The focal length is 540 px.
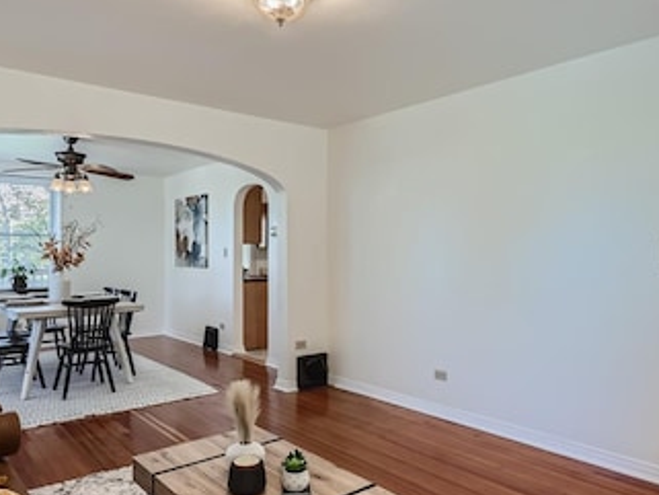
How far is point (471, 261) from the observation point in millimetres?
4004

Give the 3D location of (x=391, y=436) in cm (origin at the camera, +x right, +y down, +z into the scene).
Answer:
(44, 133, 377)

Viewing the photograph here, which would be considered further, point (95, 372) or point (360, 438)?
point (95, 372)

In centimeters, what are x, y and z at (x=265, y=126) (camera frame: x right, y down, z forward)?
(-57, -108, 486)

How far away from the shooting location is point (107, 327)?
5118 millimetres

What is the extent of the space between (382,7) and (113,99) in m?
2.26

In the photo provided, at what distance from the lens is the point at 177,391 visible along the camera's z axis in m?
4.92

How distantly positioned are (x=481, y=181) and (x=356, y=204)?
1401 mm

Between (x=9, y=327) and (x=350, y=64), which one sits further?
(x=9, y=327)

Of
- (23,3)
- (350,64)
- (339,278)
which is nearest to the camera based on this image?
(23,3)

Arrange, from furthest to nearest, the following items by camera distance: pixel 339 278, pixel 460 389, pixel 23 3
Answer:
pixel 339 278, pixel 460 389, pixel 23 3

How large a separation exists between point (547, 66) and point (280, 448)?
9.41ft

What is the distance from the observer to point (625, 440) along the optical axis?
314cm

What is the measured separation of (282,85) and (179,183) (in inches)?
179

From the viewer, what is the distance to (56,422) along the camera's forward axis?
4043 millimetres

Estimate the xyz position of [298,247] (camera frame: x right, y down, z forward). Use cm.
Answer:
(-29, 0, 514)

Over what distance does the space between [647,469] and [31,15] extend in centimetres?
411

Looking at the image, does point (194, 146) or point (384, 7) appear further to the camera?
point (194, 146)

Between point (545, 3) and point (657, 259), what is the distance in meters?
1.55

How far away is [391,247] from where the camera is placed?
4.68 meters

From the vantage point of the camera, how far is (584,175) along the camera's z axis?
3355 millimetres

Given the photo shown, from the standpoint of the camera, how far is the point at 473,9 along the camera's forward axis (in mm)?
2653

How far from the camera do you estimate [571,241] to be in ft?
11.2
